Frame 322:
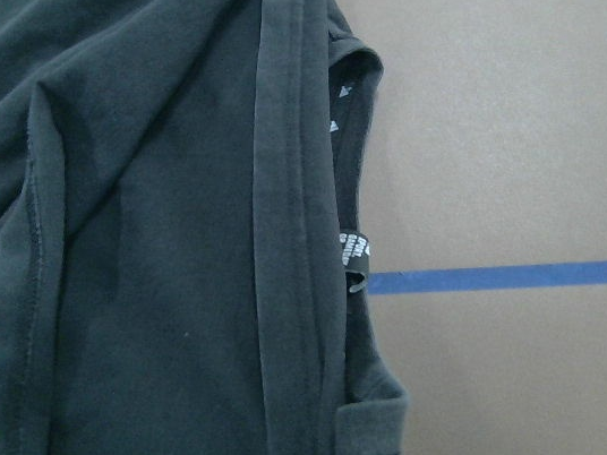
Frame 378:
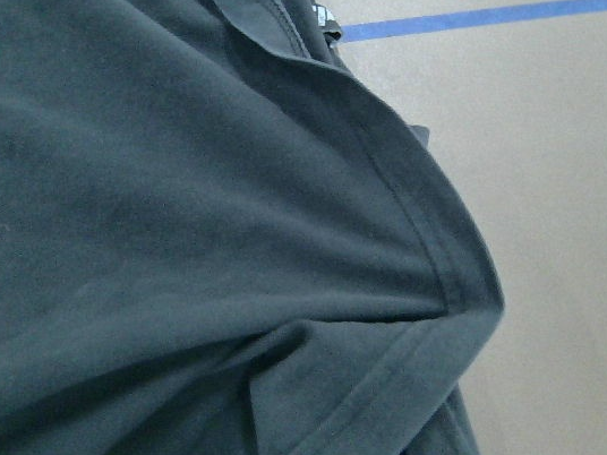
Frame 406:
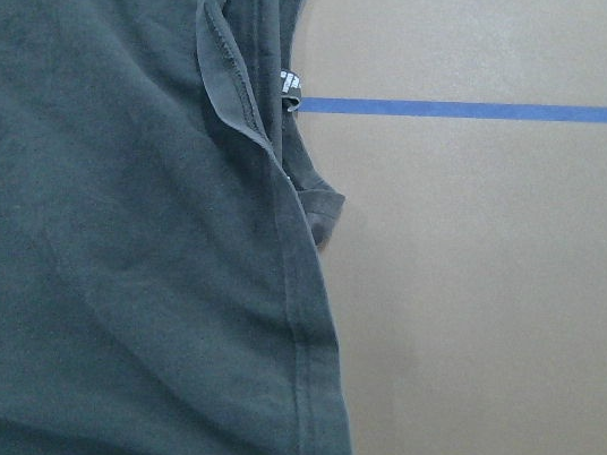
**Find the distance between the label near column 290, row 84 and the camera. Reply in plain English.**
The label near column 290, row 84 sits about 31.3 centimeters away.

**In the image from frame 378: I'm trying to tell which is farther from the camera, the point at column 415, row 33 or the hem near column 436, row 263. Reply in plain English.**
My answer is the point at column 415, row 33.

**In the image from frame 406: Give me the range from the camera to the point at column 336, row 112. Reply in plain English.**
The camera is 31.4 centimeters from the point at column 336, row 112.

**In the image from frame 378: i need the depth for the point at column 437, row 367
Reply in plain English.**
About 17.7 centimeters from the camera.

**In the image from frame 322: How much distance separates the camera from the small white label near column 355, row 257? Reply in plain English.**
That's 21.9 centimeters.

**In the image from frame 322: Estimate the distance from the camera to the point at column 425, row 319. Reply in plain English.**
It's roughly 22.4 centimeters from the lens.

